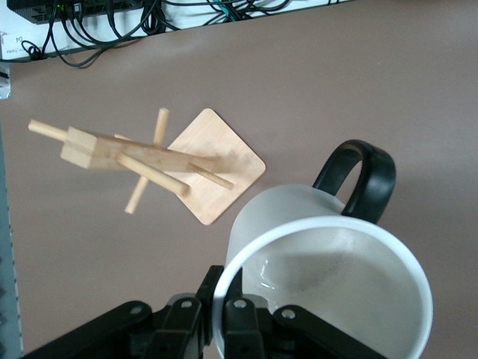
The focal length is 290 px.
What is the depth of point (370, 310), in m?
0.158
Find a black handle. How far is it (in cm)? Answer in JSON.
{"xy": [367, 202], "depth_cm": 11.3}
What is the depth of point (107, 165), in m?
0.232
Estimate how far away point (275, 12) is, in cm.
52.9
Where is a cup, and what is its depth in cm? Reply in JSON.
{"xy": [312, 252], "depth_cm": 19.6}
